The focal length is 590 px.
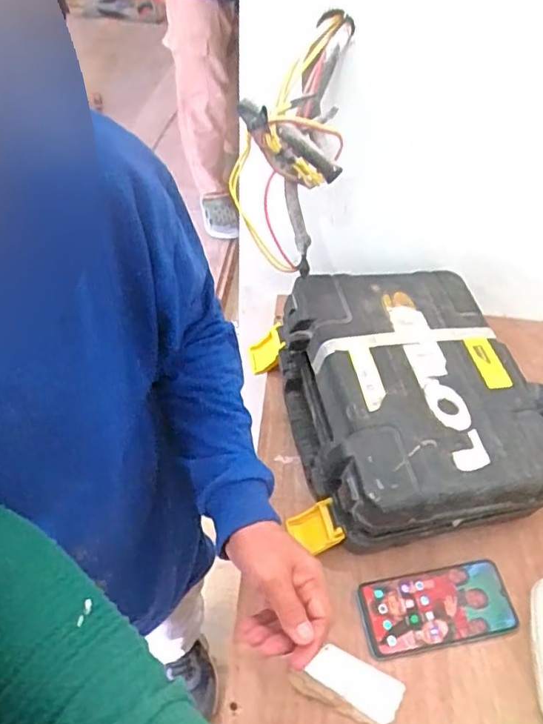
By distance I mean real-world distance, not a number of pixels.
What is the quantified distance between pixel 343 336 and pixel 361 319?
42 mm

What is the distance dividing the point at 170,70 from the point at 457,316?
202.2 centimetres

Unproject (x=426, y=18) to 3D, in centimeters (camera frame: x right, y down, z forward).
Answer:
(16.8, -37.2, 61.4)

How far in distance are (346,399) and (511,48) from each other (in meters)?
0.465

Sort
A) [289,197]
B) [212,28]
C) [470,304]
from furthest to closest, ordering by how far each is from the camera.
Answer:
1. [212,28]
2. [470,304]
3. [289,197]

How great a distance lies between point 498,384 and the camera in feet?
2.232

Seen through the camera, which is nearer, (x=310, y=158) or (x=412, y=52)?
(x=310, y=158)

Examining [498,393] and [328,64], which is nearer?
[328,64]

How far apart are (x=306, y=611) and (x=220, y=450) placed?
0.157 metres

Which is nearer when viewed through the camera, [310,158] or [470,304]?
[310,158]

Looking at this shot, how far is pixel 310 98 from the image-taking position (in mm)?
570

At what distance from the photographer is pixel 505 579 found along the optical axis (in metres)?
0.659

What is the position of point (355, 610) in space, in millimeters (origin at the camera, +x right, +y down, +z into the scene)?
(90, 266, 638)

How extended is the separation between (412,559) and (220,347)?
1.079ft

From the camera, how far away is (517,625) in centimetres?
62.5

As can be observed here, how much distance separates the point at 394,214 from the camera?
83.1 cm

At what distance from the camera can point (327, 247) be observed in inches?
33.27

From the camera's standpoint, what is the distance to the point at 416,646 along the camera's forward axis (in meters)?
0.611

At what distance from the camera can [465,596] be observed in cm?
63.6

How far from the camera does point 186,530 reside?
2.285 ft

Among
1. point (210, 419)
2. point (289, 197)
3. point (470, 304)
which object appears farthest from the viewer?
point (470, 304)

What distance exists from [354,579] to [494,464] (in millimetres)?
199

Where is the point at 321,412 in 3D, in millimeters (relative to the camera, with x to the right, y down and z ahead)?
(60, 61, 711)
